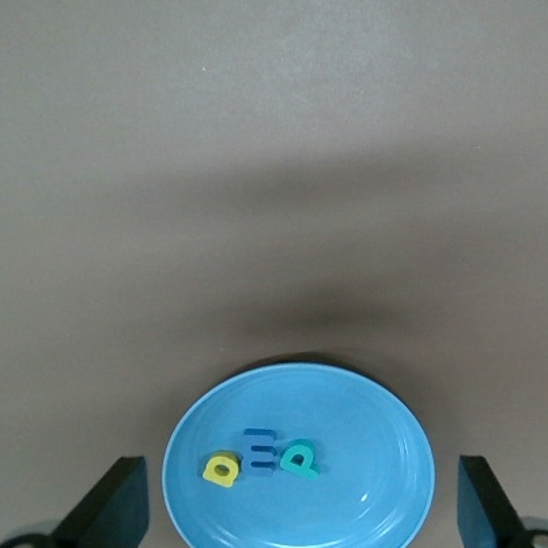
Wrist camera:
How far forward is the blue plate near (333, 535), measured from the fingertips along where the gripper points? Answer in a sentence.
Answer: For the fingertips to be even with the blue plate near (333, 535), the arm must advance 239 mm.
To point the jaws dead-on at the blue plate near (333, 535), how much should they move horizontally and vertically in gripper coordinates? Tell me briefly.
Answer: Move 7 mm right and 172 mm down.
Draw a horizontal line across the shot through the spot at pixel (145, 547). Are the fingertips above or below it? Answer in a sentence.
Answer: The fingertips appear above the spot at pixel (145, 547) in the shot.
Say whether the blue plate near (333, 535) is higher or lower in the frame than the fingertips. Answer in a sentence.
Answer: The blue plate near (333, 535) is lower in the frame.
